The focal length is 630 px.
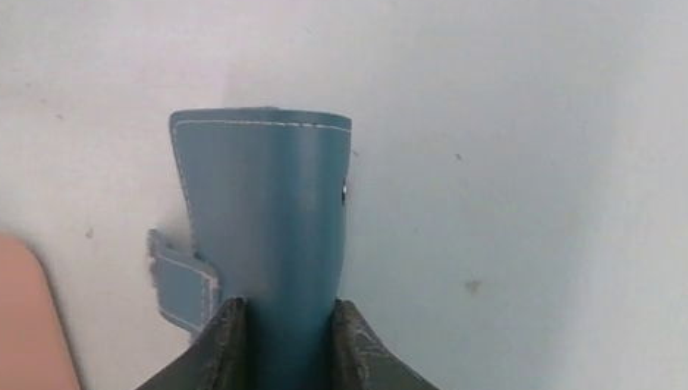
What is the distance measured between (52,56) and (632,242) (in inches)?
9.82

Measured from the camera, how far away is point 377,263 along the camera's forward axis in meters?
0.190

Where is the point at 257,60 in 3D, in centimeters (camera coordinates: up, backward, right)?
(4.6, -22.2, -3.1)

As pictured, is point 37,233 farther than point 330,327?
Yes

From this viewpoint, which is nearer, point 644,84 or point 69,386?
point 644,84

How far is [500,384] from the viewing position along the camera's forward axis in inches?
6.61

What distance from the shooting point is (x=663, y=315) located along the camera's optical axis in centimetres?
15.2

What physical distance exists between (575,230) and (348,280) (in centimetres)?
6.7

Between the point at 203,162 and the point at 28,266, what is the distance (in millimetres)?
154

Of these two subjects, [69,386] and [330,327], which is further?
[69,386]

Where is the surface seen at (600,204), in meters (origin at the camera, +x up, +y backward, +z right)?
(-0.003, -0.162, 0.064)

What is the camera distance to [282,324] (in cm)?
13.0

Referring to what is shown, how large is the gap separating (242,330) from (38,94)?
212 millimetres

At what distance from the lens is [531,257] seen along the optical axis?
0.552 ft

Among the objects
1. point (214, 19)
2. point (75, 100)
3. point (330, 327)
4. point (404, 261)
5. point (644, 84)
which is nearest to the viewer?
point (330, 327)

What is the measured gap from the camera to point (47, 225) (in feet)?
0.884

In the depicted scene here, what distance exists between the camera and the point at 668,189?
15.5 centimetres

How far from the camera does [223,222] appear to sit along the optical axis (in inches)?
5.42

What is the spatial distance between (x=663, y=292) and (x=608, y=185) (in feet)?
0.094

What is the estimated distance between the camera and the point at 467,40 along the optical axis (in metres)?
0.185

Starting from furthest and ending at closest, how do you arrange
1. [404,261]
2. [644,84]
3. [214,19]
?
[214,19] > [404,261] > [644,84]

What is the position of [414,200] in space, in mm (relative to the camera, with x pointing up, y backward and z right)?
(-2, -187, 20)
